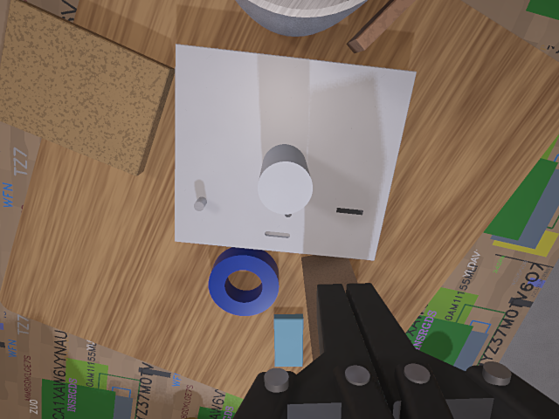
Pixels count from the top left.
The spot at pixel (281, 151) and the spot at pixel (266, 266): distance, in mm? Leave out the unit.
105
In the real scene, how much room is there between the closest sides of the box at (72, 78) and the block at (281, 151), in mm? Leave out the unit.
5
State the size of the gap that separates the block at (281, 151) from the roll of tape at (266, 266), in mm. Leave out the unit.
7
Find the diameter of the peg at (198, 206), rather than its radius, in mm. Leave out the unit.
8
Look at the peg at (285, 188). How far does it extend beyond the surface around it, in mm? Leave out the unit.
57
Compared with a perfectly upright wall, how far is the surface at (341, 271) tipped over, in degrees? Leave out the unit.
0
